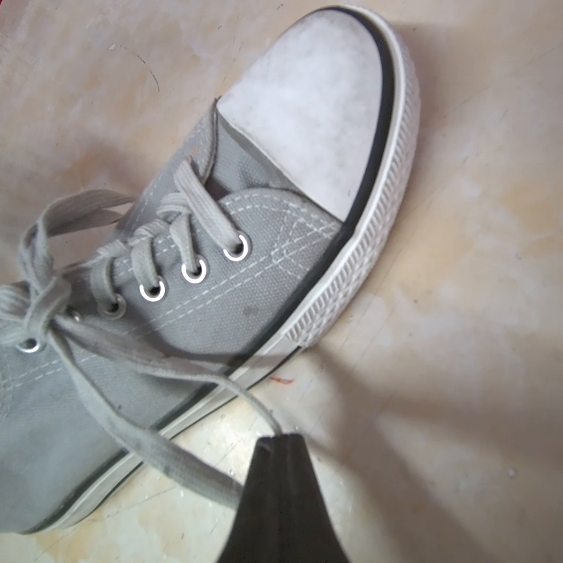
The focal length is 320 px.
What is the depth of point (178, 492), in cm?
14.0
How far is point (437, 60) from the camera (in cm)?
12.3
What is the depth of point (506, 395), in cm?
9.4
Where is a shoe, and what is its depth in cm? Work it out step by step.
Position in the image: (130, 338)
Edge pixels: (35, 224), (259, 380)
Apparent span = √((259 - 35)² + (380 - 224)²) = 273 px
Real span ≈ 9.1 cm
Depth = focal length · real span / apparent span = 320 · 9.1 / 273 = 10.7 cm
